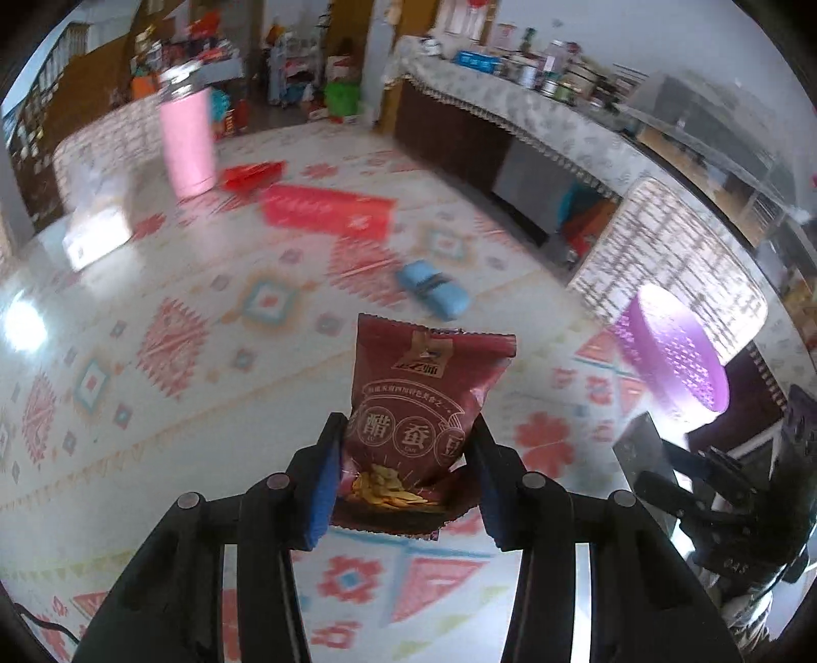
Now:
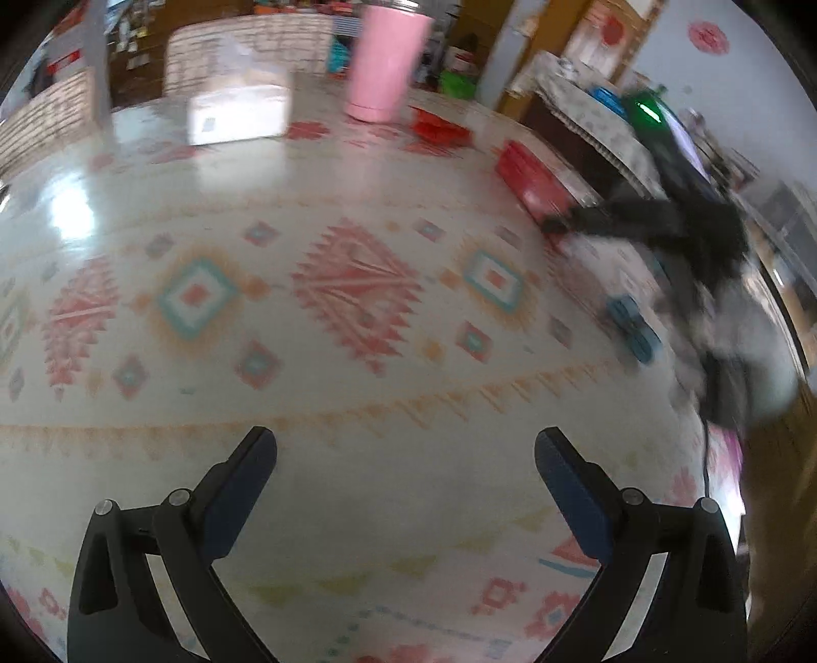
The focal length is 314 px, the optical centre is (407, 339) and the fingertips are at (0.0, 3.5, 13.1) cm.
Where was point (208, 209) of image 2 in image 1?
[91, 321]
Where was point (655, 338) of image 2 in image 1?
[458, 290]
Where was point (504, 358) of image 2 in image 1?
[267, 365]
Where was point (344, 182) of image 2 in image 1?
[168, 265]
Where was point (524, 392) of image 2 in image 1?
[283, 387]
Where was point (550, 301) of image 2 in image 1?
[323, 300]
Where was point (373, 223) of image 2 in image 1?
[183, 292]
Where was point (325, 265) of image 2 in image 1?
[153, 338]
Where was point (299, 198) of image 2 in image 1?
[140, 291]
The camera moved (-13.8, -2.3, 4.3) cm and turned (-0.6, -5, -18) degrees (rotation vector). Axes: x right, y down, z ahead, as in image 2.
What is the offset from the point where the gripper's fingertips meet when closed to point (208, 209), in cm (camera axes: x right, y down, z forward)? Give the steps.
Same point in image 1: (91, 321)
Lens distortion: too large to triangulate
Depth by eye ≈ 17.3 cm
Right of the camera ≈ -13.8 cm
Down from the camera ≈ -9.1 cm
Offset = (right, down, depth) - fingertips = (-13.8, -9.1, 17.3) - (0.0, 3.5, 13.1) = (-13.8, -12.6, 4.2) cm
Between the fingers? no
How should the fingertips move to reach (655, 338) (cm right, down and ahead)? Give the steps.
Same point in image 1: (458, 290)
Lens distortion: too large to triangulate
Depth by eye ≈ 20.4 cm
Right of the camera ≈ 21.0 cm
Down from the camera ≈ -0.1 cm
Offset = (right, down, depth) - fingertips = (21.0, -0.1, 20.4) - (0.0, 3.5, 13.1) = (21.0, -3.6, 7.3) cm
Between the fingers? no
